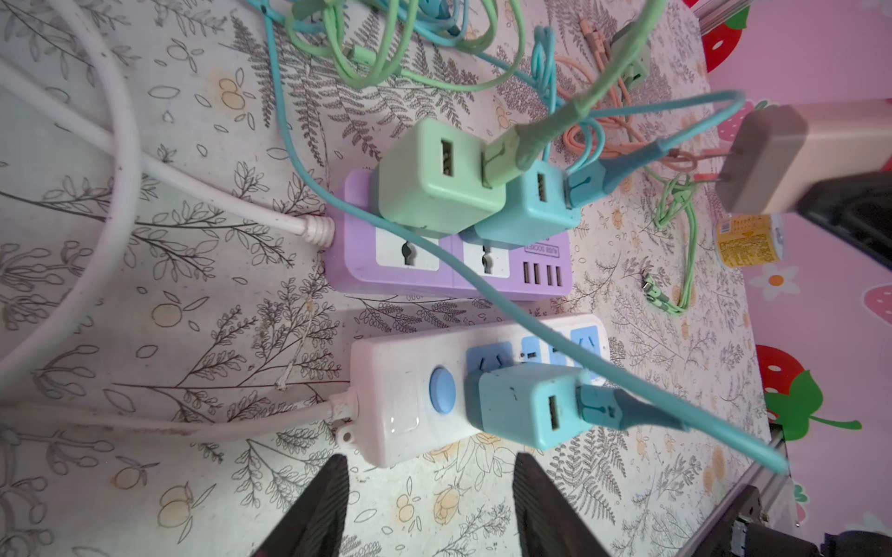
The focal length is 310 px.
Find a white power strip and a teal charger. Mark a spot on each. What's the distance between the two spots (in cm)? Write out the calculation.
White power strip: at (397, 428), depth ≈ 13.6 cm
Teal charger: at (537, 215), depth ≈ 13.3 cm
Difference in the image plane ≈ 10.5 cm
Depth difference = 13.6 - 13.3 = 0.3 cm
Straight-line distance = sqrt(difference in the image plane^2 + depth difference^2) = sqrt(10.5^2 + 0.3^2) = 10.5 cm
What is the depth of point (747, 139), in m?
0.144
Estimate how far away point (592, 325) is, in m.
0.226
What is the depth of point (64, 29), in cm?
11.7
